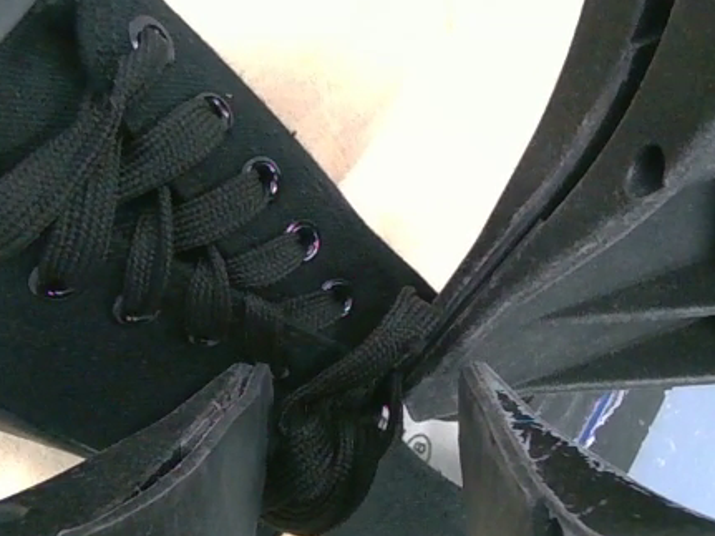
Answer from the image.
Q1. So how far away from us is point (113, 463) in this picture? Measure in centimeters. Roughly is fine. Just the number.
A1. 9

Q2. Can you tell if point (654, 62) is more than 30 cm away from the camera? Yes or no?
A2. No

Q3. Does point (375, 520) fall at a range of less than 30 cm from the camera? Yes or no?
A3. Yes

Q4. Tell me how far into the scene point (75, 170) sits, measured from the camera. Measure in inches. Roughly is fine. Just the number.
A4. 5

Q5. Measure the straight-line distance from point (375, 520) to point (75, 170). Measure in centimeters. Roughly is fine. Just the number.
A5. 12

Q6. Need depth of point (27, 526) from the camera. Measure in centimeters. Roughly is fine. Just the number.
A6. 7

